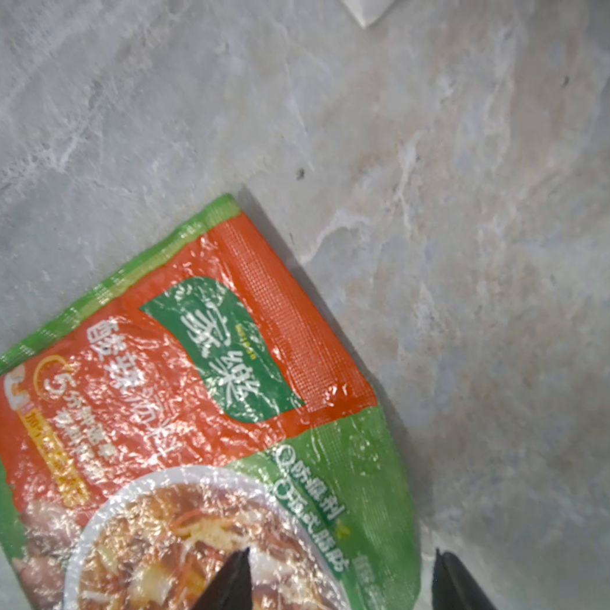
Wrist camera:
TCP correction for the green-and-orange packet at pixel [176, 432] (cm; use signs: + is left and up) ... +5.1, +1.7
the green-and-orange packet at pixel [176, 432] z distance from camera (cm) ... 11.4
